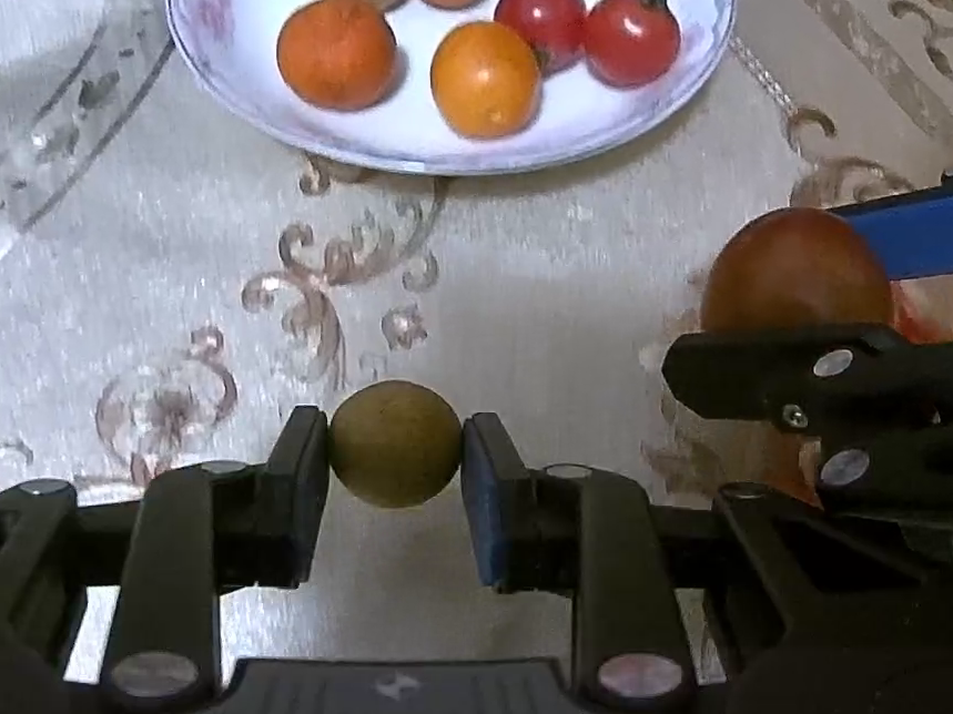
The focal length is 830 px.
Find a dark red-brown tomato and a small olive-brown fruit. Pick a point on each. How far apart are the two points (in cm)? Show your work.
Dark red-brown tomato: at (797, 267), depth ≈ 14.7 cm
Small olive-brown fruit: at (394, 445), depth ≈ 14.4 cm
Gap across the image ≈ 8.4 cm
Depth gap = 14.7 - 14.4 = 0.3 cm
Straight-line distance = √(gap across the image² + depth gap²) = √(8.4² + 0.3²) = 8.4 cm
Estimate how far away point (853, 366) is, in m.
0.115
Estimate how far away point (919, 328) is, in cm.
20.5
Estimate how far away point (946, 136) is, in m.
0.243
